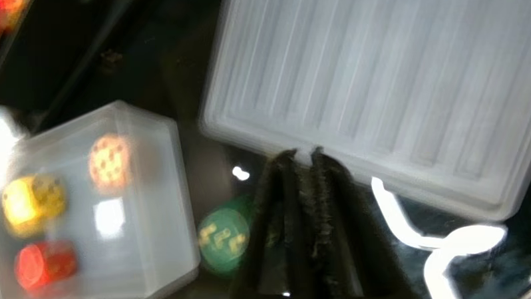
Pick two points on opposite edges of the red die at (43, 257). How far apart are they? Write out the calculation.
Actual span ≈ 5.0 cm
Edge pixels: (38, 242), (51, 282)
Span in the image = √((51 - 38)² + (282 - 242)²) = 42 px
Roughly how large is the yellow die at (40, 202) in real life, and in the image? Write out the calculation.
Actual span ≈ 7.3 cm
Edge pixels: (4, 212), (64, 197)
Span in the image = √((64 - 4)² + (212 - 197)²) = 62 px
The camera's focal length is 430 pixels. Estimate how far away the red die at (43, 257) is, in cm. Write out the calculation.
Depth = focal length · actual span / span in the image = 430 · 5.0 / 42 = 51.2 cm
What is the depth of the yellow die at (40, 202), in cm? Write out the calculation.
Depth = focal length · actual span / span in the image = 430 · 7.3 / 62 = 50.6 cm
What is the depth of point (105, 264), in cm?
52.7
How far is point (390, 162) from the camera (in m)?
0.343
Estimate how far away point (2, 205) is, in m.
0.541
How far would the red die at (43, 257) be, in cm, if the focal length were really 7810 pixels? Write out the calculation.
Depth = focal length · actual span / span in the image = 7810 · 5.0 / 42 = 929.8 cm
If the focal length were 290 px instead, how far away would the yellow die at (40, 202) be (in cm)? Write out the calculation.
Depth = focal length · actual span / span in the image = 290 · 7.3 / 62 = 34.1 cm
